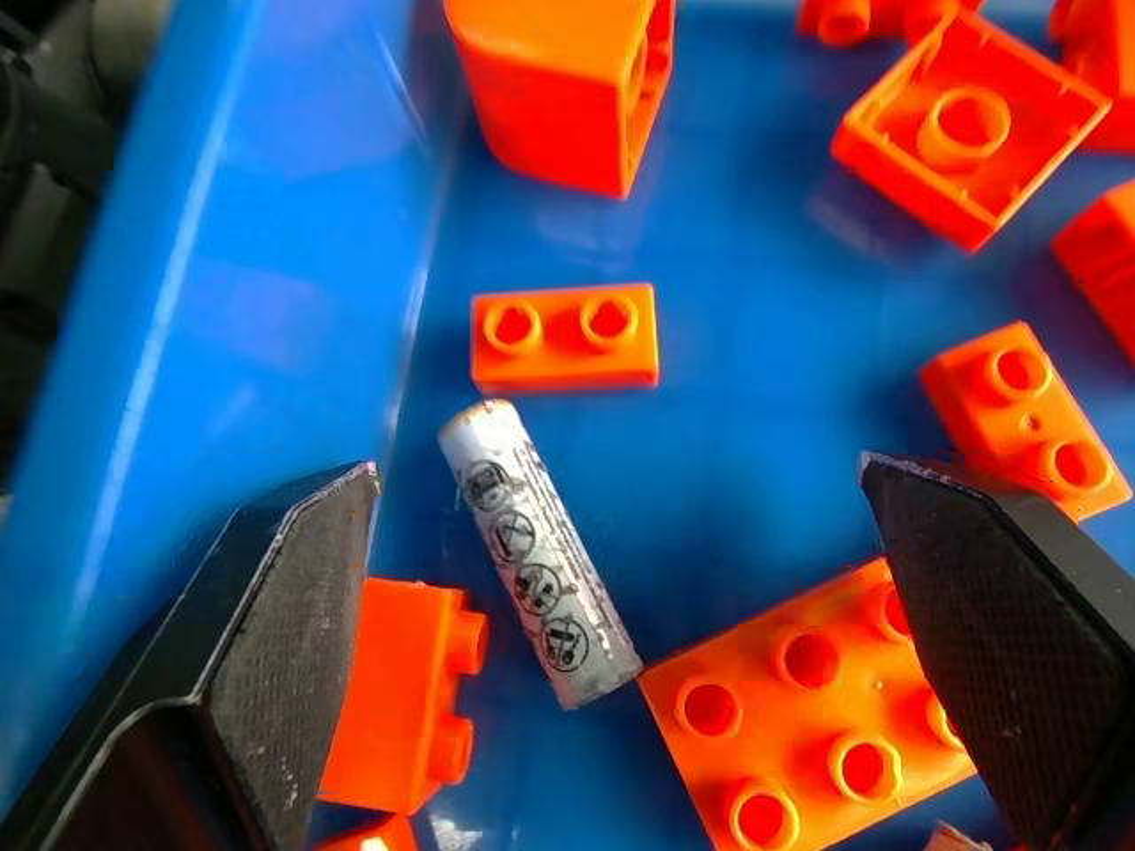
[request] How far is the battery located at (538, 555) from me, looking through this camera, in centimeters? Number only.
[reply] 11.0
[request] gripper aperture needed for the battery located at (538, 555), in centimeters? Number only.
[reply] 1.4
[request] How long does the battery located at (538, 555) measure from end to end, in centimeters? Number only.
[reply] 5.0
